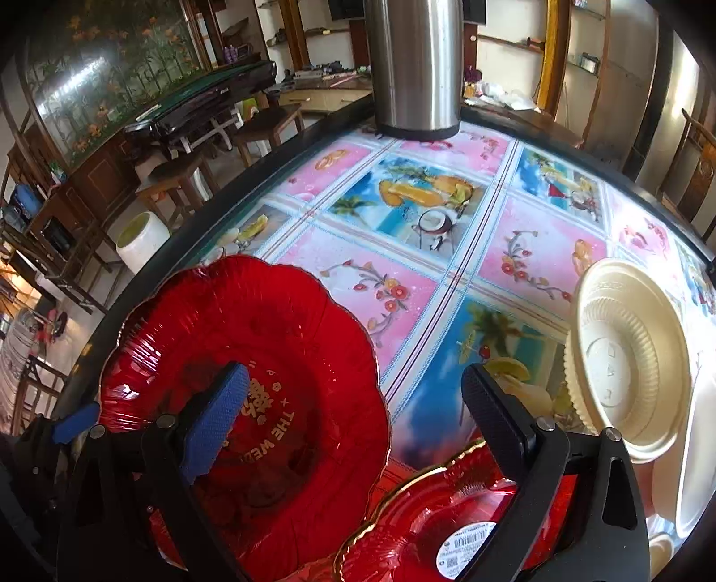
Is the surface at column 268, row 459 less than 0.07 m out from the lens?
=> No.
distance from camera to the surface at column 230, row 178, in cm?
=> Depth: 169.3 cm.
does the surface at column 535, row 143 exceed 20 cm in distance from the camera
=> Yes.
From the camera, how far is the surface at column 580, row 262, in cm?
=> The depth is 18.7 cm.
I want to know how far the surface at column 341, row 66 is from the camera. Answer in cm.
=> 186.2 cm from the camera.
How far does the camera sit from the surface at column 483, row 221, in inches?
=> 8.8 in, roughly.
